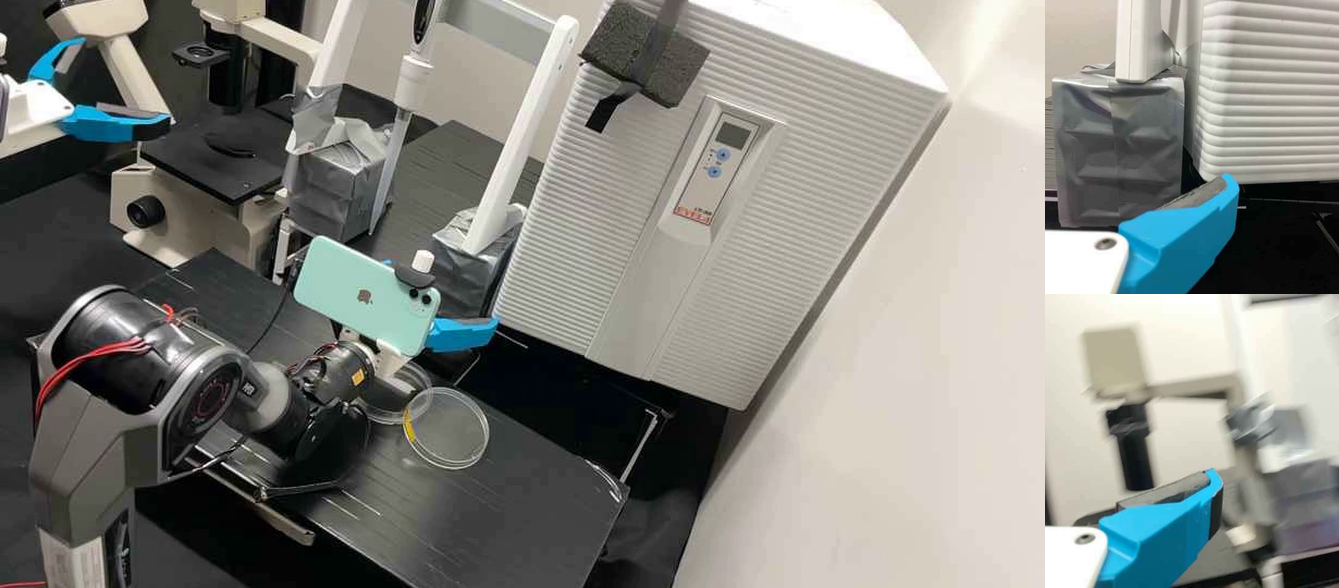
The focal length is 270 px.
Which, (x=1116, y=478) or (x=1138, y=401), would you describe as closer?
(x=1138, y=401)

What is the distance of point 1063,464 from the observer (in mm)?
1017

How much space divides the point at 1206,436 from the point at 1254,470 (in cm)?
79.2

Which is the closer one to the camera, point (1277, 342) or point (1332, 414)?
point (1332, 414)

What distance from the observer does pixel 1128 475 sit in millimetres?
316

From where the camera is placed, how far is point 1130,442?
30.4cm

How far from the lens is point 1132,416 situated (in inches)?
11.93

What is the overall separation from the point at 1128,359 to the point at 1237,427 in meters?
0.149

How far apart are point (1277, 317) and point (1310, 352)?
50.8cm

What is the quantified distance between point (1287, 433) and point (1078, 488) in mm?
923

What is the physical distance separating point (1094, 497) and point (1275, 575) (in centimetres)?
84.8

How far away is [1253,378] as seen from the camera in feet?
1.064

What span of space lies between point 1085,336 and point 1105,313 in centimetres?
90.2

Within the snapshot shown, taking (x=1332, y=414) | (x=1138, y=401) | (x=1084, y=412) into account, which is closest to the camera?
(x=1138, y=401)

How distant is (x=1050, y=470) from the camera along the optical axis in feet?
3.327

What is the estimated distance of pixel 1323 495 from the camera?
0.333 metres

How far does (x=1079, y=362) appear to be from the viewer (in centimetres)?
101.9

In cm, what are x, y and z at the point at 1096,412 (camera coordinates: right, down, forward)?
(-36.9, -11.0, 102.2)

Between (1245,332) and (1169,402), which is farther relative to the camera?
(1169,402)

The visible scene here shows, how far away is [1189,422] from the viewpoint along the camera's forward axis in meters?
1.112

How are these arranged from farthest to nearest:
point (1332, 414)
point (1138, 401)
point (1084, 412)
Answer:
point (1084, 412) → point (1332, 414) → point (1138, 401)

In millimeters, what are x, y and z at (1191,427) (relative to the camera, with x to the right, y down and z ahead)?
(-4, -58, 1113)

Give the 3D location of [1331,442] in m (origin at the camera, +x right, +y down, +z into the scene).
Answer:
(0.298, 0.003, 0.586)
